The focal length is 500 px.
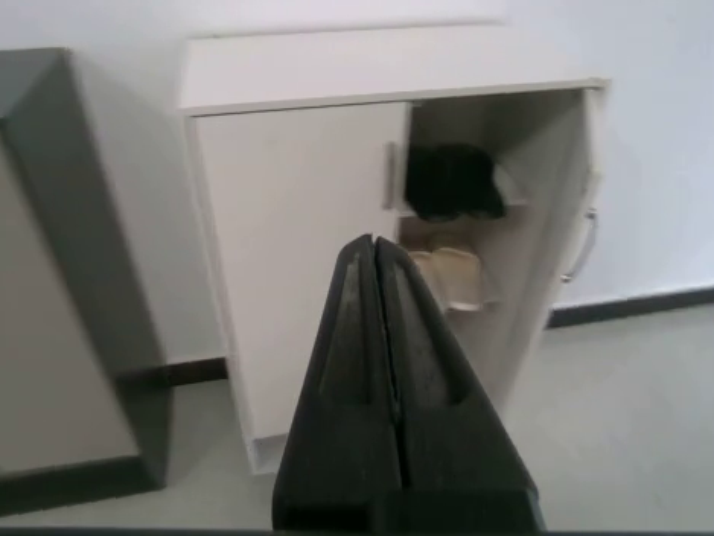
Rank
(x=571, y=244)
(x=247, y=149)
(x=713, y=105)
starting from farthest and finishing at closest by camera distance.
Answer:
(x=713, y=105) → (x=571, y=244) → (x=247, y=149)

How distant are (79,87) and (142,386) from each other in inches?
19.84

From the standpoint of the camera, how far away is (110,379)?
0.735 m

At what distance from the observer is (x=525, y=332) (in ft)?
2.749

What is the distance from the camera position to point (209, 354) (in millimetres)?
1119

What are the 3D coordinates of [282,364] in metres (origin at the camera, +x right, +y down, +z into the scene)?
(-0.119, 0.152, 0.794)

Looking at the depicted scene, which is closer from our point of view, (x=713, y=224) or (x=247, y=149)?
(x=247, y=149)

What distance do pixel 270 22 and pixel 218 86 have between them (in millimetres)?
228

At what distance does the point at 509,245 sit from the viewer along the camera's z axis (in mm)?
838

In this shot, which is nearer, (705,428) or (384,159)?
(384,159)

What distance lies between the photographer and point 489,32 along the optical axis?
750 millimetres

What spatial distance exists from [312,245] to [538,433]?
0.740 meters

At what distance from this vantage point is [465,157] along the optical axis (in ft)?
2.659

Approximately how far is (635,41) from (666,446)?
82.5cm

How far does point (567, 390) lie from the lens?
1186 mm

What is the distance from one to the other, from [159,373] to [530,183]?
78.0 cm

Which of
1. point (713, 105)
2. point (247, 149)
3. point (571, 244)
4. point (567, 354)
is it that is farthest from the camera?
point (567, 354)

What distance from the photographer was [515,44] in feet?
2.301

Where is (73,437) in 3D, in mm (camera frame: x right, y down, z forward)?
(-460, 275, 797)

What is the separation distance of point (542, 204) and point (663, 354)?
2.612 ft

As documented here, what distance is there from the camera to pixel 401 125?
0.580 metres

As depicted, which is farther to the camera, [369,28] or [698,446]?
[698,446]

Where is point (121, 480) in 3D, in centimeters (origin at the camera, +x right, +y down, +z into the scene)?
(-43.6, 39.1, 91.0)
